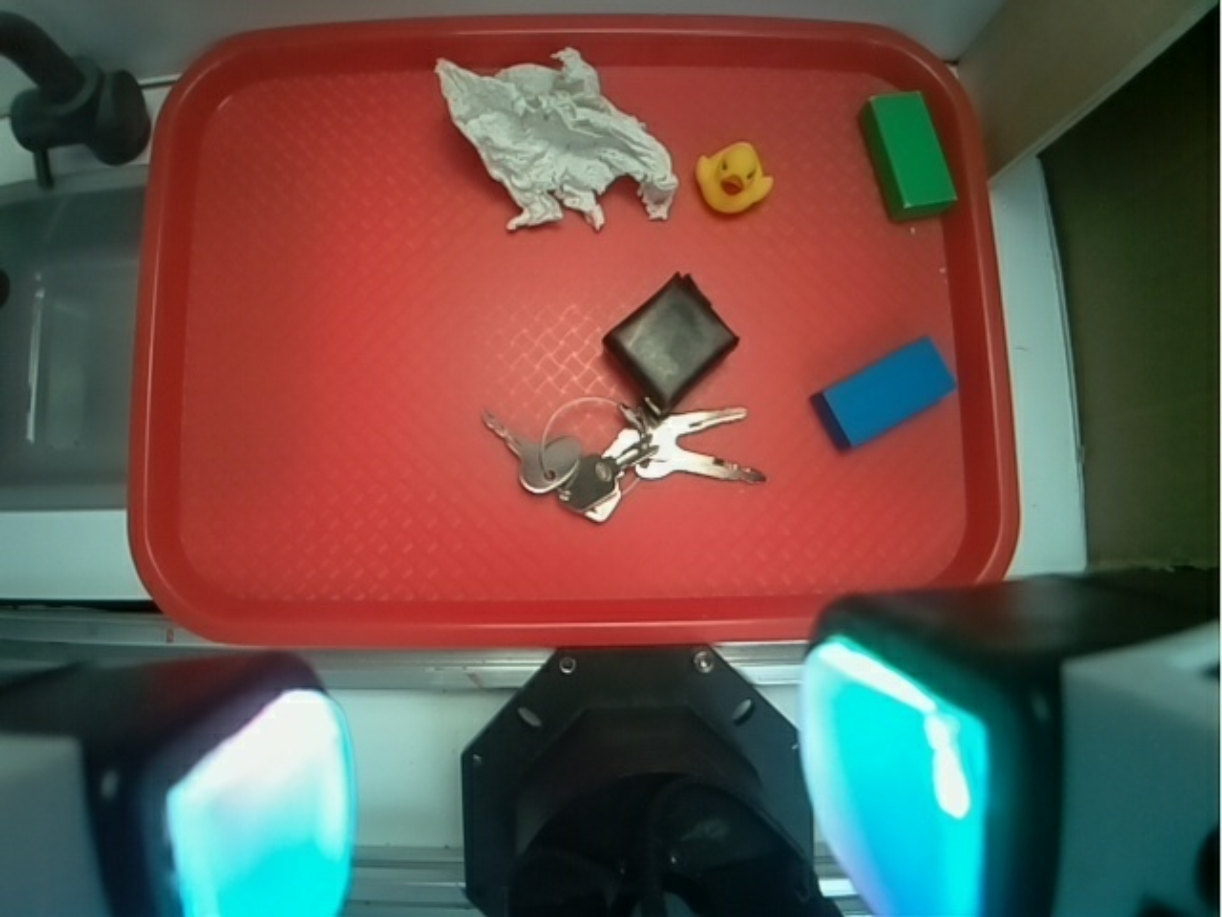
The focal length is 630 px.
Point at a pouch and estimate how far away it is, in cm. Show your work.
Pixel: (671, 342)
Edges: (631, 379), (712, 309)
Span in the image = √((712 - 631)² + (379 - 309)²) = 107 px
Real span ≈ 4.8 cm
Depth = focal length · real span / span in the image = 630 · 4.8 / 107 = 28.3 cm
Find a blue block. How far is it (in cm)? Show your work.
Pixel: (883, 392)
Edges: (825, 427), (943, 362)
Span in the image = √((943 - 825)² + (427 - 362)²) = 135 px
Real span ≈ 6.4 cm
Depth = focal length · real span / span in the image = 630 · 6.4 / 135 = 29.9 cm
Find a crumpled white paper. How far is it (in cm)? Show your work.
Pixel: (554, 140)
Edges: (551, 67), (564, 211)
Span in the image = √((564 - 551)² + (211 - 67)²) = 145 px
Real span ≈ 7.0 cm
Depth = focal length · real span / span in the image = 630 · 7.0 / 145 = 30.4 cm
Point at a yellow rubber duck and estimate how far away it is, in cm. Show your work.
Pixel: (732, 180)
Edges: (722, 150), (746, 210)
Span in the image = √((746 - 722)² + (210 - 150)²) = 65 px
Real span ≈ 3.0 cm
Depth = focal length · real span / span in the image = 630 · 3.0 / 65 = 29.1 cm
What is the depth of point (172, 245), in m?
0.297
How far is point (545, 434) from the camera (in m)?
0.301
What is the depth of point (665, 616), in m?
0.284
